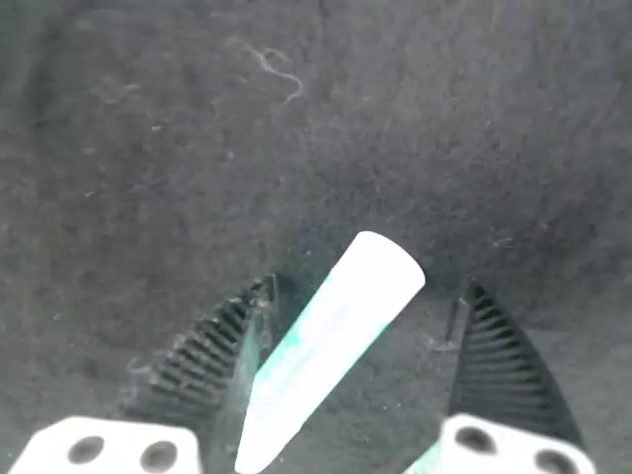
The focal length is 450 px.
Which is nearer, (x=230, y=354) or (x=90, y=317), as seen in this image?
(x=230, y=354)

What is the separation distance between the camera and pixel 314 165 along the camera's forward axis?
11.6 cm

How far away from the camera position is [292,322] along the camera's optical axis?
0.135 m

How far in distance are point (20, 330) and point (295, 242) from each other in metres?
0.099

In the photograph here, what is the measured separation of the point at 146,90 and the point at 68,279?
0.220ft

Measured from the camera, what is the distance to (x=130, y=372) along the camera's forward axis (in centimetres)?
15.5

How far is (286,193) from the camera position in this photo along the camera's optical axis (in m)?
0.121

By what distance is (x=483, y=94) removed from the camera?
106mm

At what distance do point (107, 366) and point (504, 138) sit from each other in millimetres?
143

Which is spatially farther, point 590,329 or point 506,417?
point 590,329

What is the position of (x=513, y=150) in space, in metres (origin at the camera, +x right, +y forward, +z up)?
(0.050, 0.112, 0.020)

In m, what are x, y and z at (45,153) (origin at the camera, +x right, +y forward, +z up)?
(-0.070, 0.119, 0.020)

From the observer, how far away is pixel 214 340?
0.105m

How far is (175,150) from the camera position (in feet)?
0.382

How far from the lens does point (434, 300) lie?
0.438 feet

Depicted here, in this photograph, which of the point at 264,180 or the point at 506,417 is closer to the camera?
the point at 506,417

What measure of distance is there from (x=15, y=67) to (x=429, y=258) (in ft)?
0.384

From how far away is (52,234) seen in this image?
131mm

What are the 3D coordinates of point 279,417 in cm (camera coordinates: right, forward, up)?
(-1.0, 14.2, -5.9)

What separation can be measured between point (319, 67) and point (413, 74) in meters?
0.022

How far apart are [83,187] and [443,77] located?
9.8 cm
